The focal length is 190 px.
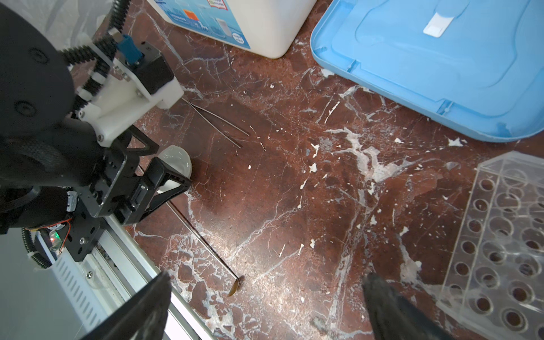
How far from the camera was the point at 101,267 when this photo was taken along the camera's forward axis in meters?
0.29

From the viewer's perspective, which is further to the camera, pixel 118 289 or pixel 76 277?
pixel 76 277

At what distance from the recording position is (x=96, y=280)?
0.949 ft

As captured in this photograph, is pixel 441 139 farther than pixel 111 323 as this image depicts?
Yes

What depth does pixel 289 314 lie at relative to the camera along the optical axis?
0.680 ft

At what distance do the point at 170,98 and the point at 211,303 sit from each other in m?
0.23

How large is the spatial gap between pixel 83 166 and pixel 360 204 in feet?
0.88

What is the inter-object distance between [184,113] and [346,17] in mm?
269

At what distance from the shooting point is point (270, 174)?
248 mm

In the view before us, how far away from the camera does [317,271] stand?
0.683 feet

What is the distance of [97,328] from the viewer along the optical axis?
0.06 metres

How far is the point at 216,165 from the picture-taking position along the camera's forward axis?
10.82 inches

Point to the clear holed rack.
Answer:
[500, 229]

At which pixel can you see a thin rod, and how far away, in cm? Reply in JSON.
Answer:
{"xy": [203, 241], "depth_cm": 25.2}

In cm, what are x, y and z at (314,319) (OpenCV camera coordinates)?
(5.2, 14.5, 19.9)

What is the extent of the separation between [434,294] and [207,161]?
28.7 centimetres

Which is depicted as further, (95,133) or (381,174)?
(381,174)

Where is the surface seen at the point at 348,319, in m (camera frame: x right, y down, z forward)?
(0.084, 0.138, 0.191)

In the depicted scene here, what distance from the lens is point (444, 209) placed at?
187mm
